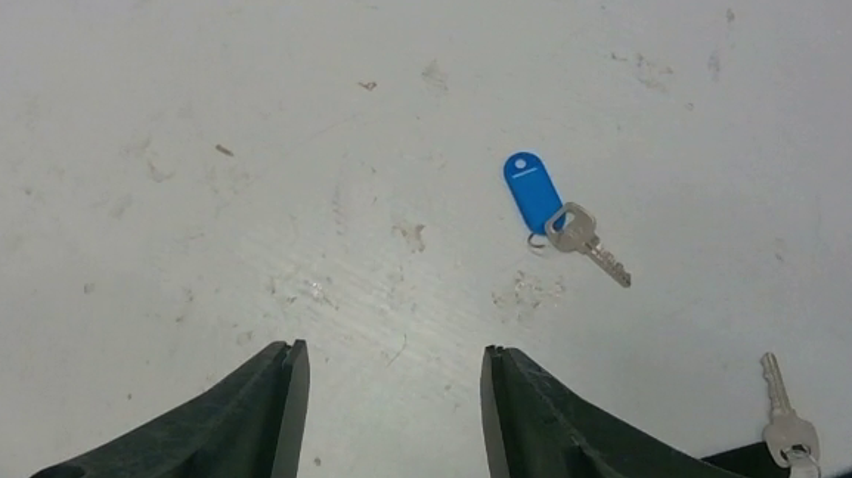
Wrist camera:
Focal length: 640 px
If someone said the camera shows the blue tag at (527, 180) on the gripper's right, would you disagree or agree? agree
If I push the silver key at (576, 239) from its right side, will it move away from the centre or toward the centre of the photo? toward the centre
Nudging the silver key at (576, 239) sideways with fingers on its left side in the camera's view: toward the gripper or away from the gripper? away from the gripper
